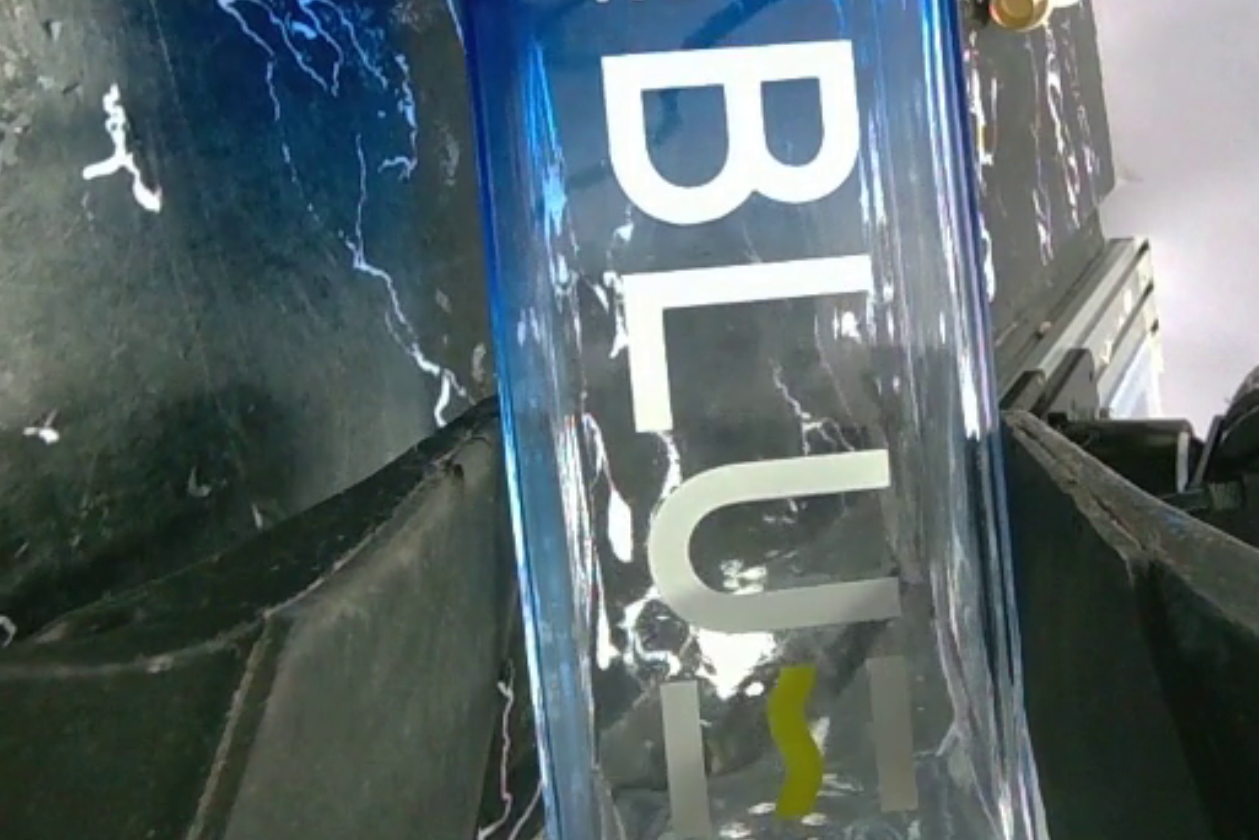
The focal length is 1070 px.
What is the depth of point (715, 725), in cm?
12.0
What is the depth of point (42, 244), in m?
0.125
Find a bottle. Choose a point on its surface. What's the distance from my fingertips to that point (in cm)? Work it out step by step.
Where the fingertips would meet: pixel (761, 431), depth ≈ 14.9 cm
Bottle: pixel (742, 350), depth ≈ 12.3 cm
Forward = object depth - fingertip depth = 12.3 - 14.9 = -2.6 cm
Right of the fingertips ≈ -0.2 cm
Down from the fingertips ≈ -1.3 cm
Total distance = sqrt(forward^2 + right^2 + down^2) = sqrt((-2.6)^2 + (-0.2)^2 + (-1.3)^2) = 2.9 cm
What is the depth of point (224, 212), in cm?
14.6
